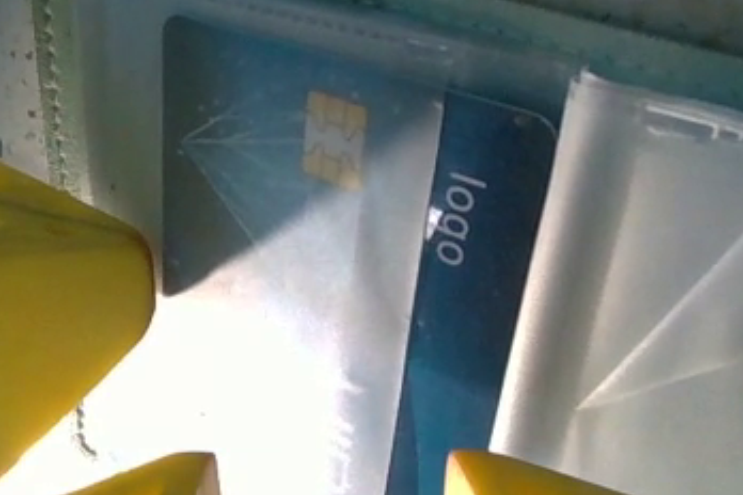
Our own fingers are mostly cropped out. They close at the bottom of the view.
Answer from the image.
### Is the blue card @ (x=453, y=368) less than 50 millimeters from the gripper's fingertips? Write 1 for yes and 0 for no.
1

